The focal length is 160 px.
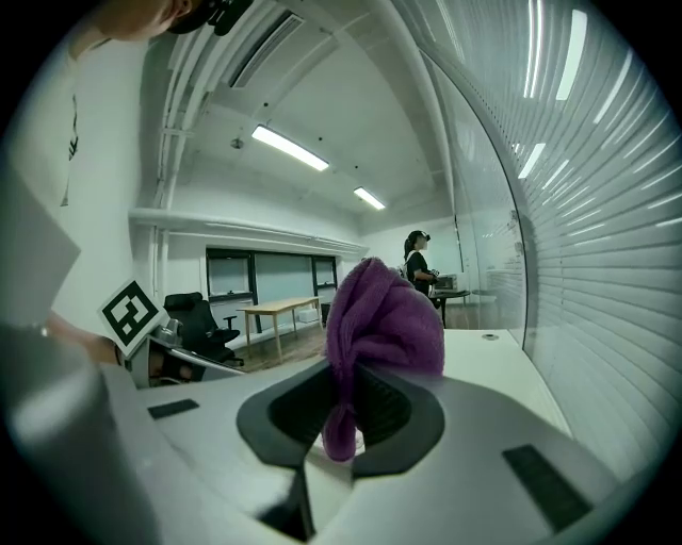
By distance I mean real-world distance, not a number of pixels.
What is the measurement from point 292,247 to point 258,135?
7.268ft

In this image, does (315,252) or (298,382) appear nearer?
(298,382)

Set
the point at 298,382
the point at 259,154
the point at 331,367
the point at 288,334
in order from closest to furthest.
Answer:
the point at 298,382
the point at 331,367
the point at 259,154
the point at 288,334

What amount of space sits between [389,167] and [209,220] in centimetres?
362.3

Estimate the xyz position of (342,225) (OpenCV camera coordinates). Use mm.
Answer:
(-44, -1518, 4695)

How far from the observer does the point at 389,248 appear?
4684 millimetres

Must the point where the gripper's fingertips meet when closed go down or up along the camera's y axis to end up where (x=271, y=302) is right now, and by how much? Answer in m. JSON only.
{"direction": "down", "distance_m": 0.443}

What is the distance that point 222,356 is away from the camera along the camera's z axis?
4.179ft

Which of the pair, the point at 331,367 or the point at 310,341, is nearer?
the point at 331,367

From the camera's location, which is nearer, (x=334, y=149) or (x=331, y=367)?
(x=331, y=367)

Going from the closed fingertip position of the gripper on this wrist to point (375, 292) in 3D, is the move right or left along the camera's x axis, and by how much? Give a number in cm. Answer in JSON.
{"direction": "right", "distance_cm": 2.7}

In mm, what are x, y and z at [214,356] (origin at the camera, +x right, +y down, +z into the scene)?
(-1278, 796, 1238)

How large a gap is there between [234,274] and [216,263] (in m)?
0.392

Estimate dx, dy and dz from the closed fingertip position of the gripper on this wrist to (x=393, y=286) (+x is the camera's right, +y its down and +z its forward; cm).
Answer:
(4.1, -4.5, 0.0)

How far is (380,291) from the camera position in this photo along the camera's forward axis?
0.337 feet

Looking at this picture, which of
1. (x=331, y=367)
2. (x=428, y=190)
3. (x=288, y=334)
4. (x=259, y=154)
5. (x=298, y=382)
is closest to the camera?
(x=298, y=382)

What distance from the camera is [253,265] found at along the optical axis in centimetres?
296.0

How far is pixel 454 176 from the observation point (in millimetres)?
1735

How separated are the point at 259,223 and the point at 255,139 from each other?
1402mm

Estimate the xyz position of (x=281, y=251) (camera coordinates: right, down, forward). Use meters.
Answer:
(-1.353, -0.521, 3.350)

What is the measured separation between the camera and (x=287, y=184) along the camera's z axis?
3252 millimetres

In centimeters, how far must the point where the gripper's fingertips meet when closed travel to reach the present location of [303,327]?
375.5

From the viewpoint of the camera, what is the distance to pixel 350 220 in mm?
5035

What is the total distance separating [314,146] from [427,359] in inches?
133.81

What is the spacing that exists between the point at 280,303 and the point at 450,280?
257.4 centimetres

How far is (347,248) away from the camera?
4.668 meters

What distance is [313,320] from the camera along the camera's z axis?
12.033ft
